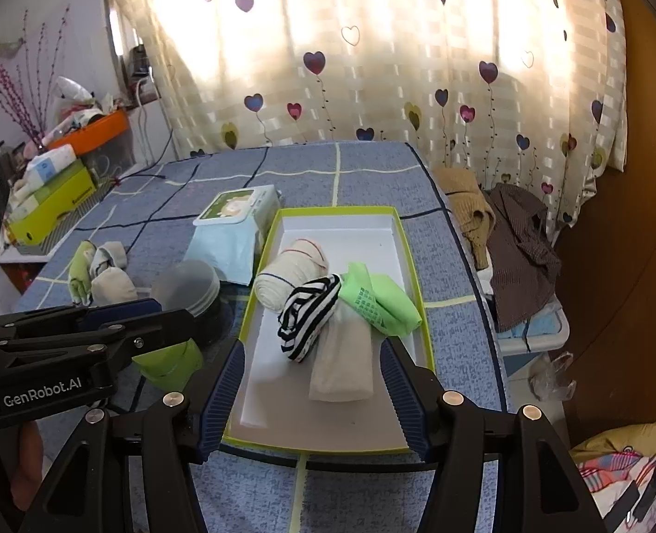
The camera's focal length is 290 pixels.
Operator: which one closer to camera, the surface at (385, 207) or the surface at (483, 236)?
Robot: the surface at (385, 207)
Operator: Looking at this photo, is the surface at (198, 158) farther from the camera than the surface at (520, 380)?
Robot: nope
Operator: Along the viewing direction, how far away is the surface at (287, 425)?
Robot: 19.7 cm
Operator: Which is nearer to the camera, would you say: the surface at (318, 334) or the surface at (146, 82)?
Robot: the surface at (318, 334)
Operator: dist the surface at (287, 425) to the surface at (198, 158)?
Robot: 68.7 cm
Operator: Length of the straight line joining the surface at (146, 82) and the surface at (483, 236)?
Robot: 102.9 cm
